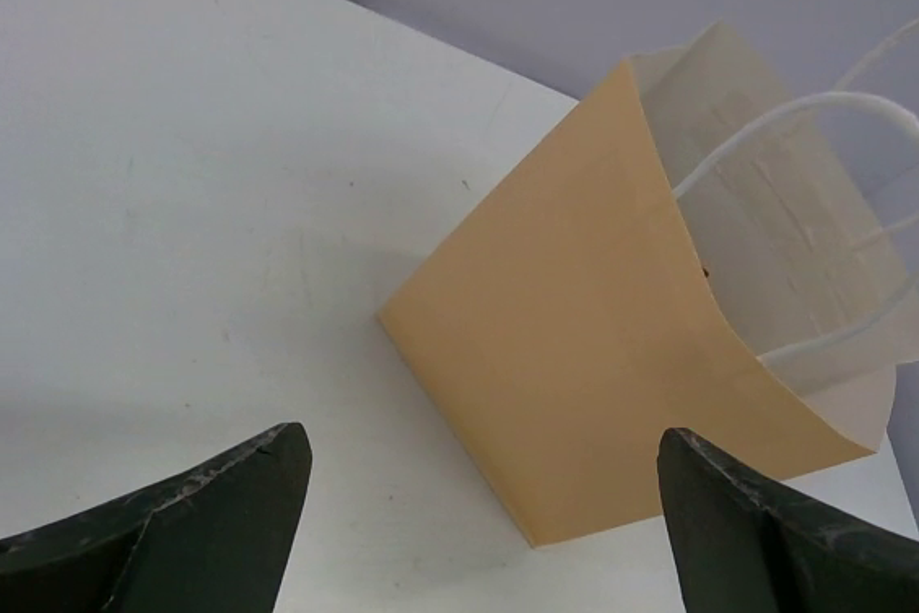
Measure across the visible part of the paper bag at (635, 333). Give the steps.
True size ≈ 28.8 cm
Edges: (467, 448), (853, 185)
Size in the image = √((853 - 467)² + (448 - 185)²) = 467 px
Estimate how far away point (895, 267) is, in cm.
32.9
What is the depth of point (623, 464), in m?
0.361
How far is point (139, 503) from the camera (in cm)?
9.6
